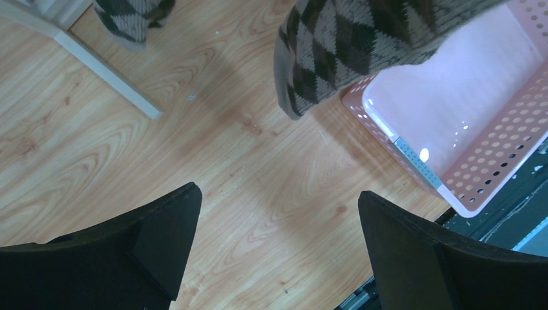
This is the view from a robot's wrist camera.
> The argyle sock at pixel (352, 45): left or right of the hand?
For the argyle sock at pixel (352, 45), it's right.
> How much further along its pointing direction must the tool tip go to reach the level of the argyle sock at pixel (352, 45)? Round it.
3 centimeters from the fingertips.
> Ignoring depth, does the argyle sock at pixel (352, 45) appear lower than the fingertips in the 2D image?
No.
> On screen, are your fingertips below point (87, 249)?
No.
